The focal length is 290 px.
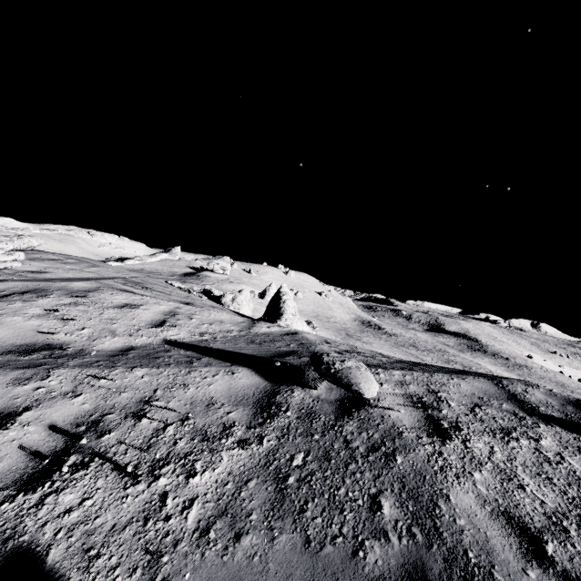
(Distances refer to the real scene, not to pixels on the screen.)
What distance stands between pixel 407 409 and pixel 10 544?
4056mm

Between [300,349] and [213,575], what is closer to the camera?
[213,575]

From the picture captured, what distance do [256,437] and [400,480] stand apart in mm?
1549

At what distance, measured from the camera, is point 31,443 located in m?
2.96

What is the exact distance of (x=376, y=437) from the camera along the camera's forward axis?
3.33 m

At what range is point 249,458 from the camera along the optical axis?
307cm

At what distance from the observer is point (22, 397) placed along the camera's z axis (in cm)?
352

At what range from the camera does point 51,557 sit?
210 cm

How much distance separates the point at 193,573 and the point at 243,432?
4.51 ft

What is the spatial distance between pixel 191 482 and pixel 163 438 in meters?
0.66

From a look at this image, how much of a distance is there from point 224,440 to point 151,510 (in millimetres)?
915

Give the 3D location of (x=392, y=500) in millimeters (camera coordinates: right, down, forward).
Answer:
(904, 1859, 2565)

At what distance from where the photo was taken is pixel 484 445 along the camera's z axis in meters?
3.39

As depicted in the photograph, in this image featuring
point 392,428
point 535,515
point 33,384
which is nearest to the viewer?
point 535,515

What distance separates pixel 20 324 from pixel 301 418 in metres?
5.33

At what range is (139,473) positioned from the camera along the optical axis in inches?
109

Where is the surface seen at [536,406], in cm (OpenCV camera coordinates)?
(397, 189, 469)

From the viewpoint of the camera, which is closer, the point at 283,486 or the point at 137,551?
the point at 137,551

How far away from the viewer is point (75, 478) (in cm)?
267

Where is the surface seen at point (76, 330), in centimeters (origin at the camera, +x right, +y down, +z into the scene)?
(-409, 77, 558)

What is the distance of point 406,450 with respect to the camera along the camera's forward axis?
3.13 meters

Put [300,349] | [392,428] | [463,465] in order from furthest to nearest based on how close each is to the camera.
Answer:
[300,349]
[392,428]
[463,465]

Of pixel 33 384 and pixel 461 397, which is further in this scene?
pixel 461 397
